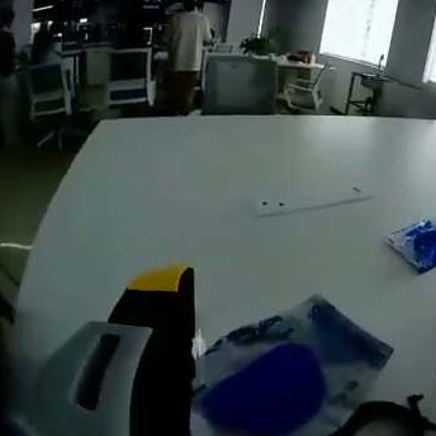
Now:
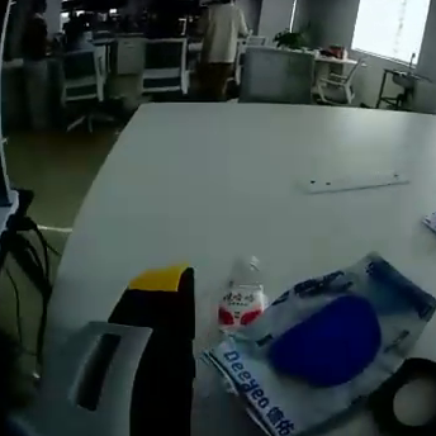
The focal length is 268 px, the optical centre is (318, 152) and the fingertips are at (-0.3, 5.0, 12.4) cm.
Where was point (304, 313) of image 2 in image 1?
[240, 363]
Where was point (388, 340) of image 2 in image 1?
[334, 391]
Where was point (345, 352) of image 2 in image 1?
[284, 405]
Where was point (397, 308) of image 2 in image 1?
[344, 357]
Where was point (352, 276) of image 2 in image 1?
[293, 322]
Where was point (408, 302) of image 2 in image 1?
[357, 350]
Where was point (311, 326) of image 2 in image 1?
[247, 376]
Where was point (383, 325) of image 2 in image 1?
[328, 375]
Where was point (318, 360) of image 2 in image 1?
[256, 413]
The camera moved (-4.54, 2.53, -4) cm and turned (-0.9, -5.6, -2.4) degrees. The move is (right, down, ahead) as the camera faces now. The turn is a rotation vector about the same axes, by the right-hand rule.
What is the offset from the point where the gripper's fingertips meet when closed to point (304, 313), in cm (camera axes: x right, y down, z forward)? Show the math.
Match in image 1: (240, 363)
Lens distortion: too large to triangulate
Depth ≈ 21.7 cm
Right of the camera ≈ -1.3 cm
Down from the camera ≈ 15.1 cm
Offset = (right, down, depth) − fingertips = (-1.3, 15.1, 21.7) − (-0.3, 5.0, 12.4) = (-1.0, 10.1, 9.3) cm
Between the fingers? no
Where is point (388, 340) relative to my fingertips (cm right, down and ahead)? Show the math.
Match in image 1: (334, 391)
Lens distortion: too large to triangulate
Depth ≈ 20.4 cm
Right of the camera ≈ 6.7 cm
Down from the camera ≈ 18.1 cm
Offset = (right, down, depth) − fingertips = (6.7, 18.1, 20.4) − (-0.3, 5.0, 12.4) = (7.0, 13.1, 8.0) cm
Between the fingers? no
